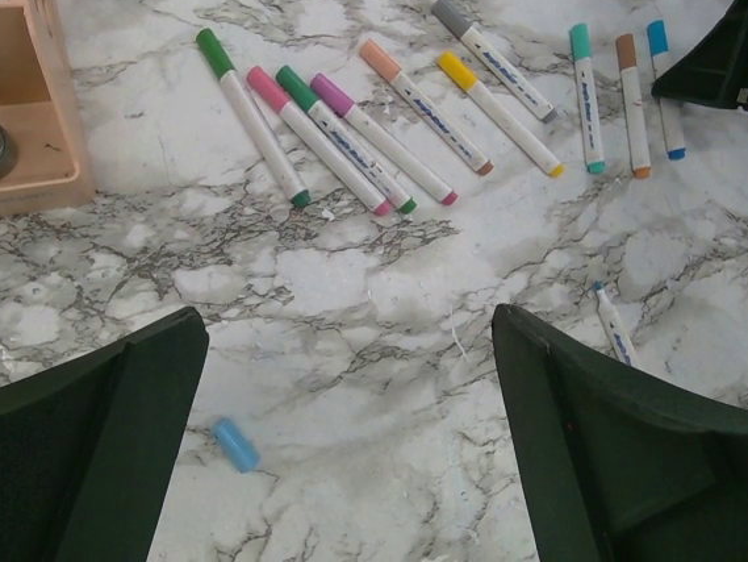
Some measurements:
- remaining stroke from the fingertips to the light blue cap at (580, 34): 31.3 centimetres.
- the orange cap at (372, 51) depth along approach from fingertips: 24.6 centimetres.
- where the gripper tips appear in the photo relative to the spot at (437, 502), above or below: Above.
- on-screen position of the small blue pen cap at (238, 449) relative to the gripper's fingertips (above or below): Below.
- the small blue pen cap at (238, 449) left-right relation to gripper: Left.
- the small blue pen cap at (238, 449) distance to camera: 28.1 centimetres.
